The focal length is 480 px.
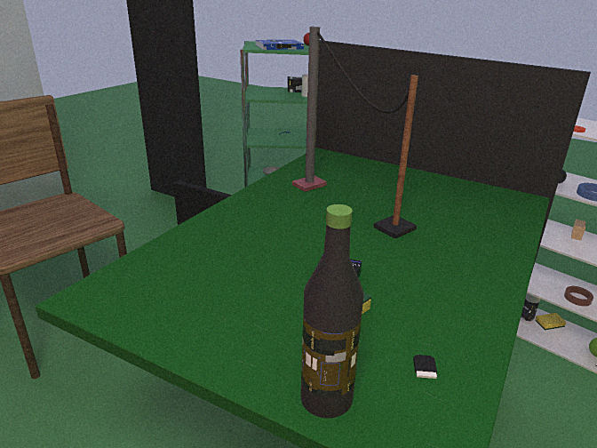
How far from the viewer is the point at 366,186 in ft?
4.545

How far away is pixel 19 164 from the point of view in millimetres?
1837

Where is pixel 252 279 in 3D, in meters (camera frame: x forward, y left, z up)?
(0.956, 0.090, -0.110)

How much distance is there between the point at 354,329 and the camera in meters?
0.603

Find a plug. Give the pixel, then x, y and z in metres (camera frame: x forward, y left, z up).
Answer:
(425, 366), at (0.739, -0.197, -0.222)

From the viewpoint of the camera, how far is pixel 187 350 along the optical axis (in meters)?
0.777

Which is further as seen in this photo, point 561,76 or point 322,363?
point 561,76

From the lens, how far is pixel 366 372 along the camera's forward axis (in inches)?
29.08

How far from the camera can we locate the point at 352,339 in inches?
23.90

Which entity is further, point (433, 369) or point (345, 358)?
point (433, 369)

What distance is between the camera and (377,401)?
68.8cm

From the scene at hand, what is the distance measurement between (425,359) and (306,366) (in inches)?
8.79

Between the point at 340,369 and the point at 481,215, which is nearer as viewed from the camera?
the point at 340,369

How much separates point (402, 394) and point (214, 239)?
564 mm

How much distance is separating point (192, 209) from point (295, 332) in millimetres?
1714

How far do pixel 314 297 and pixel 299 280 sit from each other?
1.221 feet

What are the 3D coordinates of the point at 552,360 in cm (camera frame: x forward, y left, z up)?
(183.0, -99.3, -53.5)

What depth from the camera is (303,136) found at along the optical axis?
8.803 feet

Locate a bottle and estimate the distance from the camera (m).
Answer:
[331, 323], 0.585 m
